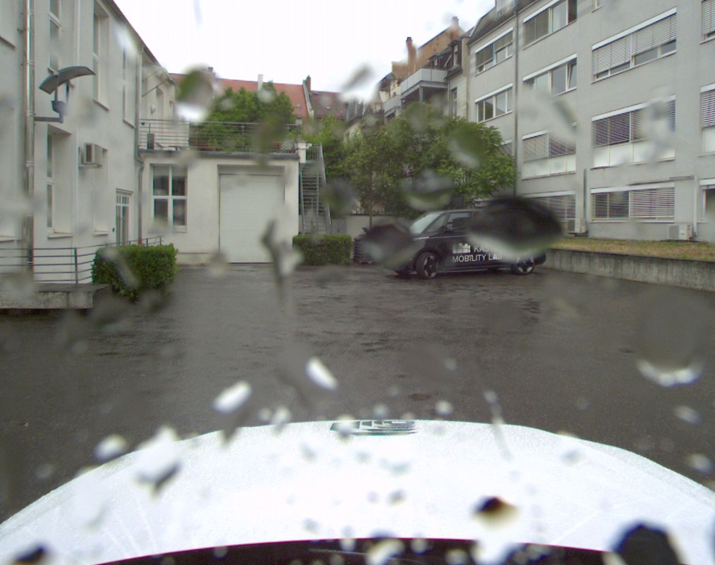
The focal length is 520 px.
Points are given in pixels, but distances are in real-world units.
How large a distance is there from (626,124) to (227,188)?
57.3 feet

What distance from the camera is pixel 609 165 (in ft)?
68.0

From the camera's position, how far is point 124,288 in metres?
10.4

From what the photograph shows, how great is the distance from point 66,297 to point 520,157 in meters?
24.1

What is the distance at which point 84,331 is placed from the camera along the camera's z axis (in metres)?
7.65

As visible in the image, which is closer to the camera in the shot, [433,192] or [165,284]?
[165,284]

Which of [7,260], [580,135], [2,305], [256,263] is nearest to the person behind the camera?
[2,305]

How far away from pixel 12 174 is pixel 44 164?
1.29 metres

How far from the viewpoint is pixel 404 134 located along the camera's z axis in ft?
84.4

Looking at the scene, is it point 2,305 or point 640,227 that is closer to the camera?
point 2,305

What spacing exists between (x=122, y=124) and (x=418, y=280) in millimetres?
10784

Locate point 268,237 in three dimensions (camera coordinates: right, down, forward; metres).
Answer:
(-3.39, -1.78, 19.88)

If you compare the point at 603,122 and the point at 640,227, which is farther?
the point at 603,122

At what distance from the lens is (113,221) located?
15699 millimetres

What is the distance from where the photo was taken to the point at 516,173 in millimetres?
23804

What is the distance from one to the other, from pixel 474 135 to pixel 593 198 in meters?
7.13

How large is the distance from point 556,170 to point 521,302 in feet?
56.2

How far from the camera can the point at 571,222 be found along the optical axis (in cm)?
2262

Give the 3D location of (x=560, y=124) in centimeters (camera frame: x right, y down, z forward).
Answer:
(962, -737, 2355)

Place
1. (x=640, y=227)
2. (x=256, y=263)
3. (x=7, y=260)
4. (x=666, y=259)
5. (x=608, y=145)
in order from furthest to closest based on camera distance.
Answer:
(x=608, y=145) → (x=640, y=227) → (x=256, y=263) → (x=666, y=259) → (x=7, y=260)

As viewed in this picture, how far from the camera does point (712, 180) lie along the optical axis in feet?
54.0

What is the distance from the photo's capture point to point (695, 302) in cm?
949

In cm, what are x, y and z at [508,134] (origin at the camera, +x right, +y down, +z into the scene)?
(843, -812, 2778)
